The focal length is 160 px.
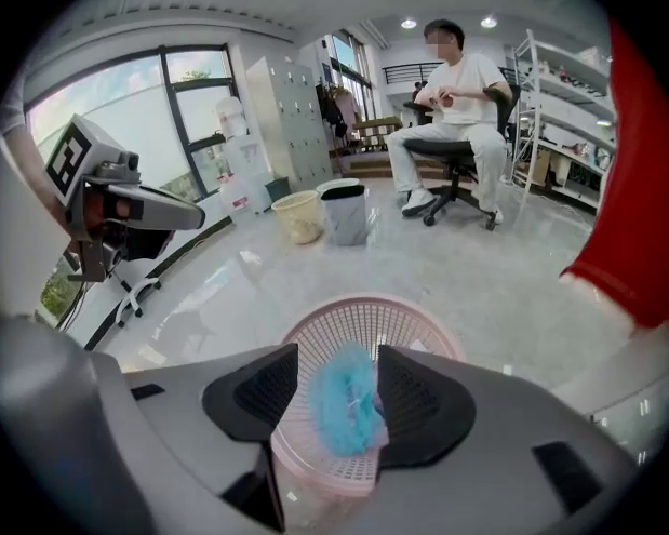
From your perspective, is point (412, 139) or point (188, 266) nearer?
point (412, 139)

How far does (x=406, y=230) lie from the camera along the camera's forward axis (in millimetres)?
875

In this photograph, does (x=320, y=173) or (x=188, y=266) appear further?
(x=320, y=173)

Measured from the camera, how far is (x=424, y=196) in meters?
0.919

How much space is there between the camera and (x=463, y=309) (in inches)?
17.80

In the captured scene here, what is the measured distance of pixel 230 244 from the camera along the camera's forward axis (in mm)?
1255

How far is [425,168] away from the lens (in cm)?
177.3

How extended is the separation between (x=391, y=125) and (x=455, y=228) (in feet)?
8.650

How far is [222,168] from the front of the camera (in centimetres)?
176.3

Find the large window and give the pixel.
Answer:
(129, 121)

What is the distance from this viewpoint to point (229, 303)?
27.63 inches

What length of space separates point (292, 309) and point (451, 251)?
75.9 centimetres

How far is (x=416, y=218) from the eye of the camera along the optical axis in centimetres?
96.3

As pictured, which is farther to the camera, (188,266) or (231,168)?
(231,168)

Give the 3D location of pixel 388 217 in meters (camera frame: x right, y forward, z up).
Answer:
(0.362, 1.035, 0.334)

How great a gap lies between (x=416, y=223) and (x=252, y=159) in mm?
1721

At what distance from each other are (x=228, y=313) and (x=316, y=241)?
24.00 inches

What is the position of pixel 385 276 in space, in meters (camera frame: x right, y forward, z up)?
(0.207, 0.646, -0.036)
